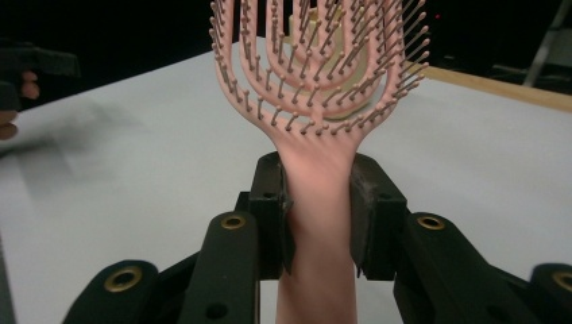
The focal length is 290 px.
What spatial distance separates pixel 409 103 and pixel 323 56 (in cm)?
32.6

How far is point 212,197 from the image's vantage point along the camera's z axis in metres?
0.263

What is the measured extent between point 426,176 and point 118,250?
266 millimetres

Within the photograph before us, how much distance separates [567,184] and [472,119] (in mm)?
113

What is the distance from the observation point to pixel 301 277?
0.257ft

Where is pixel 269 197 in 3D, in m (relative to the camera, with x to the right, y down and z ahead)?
(-0.004, 0.009, 0.072)

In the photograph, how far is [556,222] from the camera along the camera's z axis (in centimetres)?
21.5

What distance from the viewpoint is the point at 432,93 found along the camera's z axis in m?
0.387

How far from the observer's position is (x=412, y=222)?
69 millimetres

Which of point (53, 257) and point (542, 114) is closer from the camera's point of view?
point (53, 257)

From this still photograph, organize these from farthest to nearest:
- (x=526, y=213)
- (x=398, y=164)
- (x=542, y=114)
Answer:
(x=542, y=114) → (x=398, y=164) → (x=526, y=213)

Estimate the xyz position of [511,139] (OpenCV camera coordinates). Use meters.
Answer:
(0.231, -0.022, 0.297)

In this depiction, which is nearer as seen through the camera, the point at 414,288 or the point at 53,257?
the point at 414,288

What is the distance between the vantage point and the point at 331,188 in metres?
0.080

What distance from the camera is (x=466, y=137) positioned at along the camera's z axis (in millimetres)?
307

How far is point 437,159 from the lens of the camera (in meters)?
0.281

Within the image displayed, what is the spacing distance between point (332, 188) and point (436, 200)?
0.197 m

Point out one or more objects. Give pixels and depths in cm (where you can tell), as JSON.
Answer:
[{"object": "hairbrush", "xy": [317, 61], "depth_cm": 8.2}, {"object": "cup", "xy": [310, 27]}]
